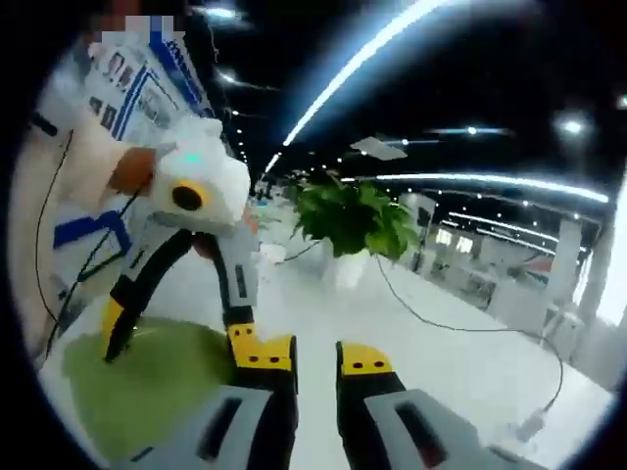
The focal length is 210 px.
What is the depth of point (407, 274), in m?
1.080
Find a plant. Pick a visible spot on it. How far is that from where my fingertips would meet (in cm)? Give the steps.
Where the fingertips would meet: pixel (343, 326), depth ≈ 12.8 cm
Plant: pixel (358, 217), depth ≈ 51.1 cm
Ahead = object depth − fingertip depth = 51.1 − 12.8 = 38.3 cm
Right of the fingertips ≈ 6.8 cm
Down from the fingertips ≈ -11.6 cm
Distance = √(ahead² + right² + down²) = √(38.3² + 6.8² + (-11.6)²) = 40.6 cm
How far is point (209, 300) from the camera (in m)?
0.334
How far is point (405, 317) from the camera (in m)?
0.501
